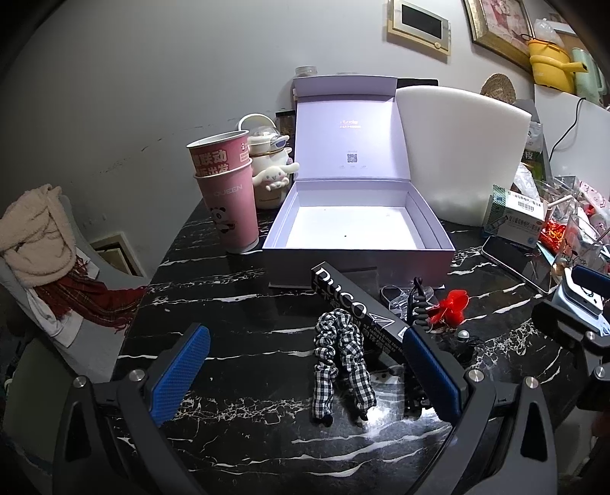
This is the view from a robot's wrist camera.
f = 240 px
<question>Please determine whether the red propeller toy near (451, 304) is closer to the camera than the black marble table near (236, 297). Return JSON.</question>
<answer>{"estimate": true}</answer>
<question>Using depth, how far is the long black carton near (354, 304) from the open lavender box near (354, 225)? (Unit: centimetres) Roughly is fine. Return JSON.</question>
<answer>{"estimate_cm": 22}</answer>
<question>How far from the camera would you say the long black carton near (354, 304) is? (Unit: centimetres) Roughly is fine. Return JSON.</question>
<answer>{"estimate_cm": 19}</answer>
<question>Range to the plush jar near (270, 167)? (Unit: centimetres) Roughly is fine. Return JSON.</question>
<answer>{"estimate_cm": 40}</answer>
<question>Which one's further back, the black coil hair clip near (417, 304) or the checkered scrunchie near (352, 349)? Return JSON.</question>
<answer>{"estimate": "black coil hair clip"}</answer>
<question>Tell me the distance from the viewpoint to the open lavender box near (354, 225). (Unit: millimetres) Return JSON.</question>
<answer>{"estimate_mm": 386}</answer>
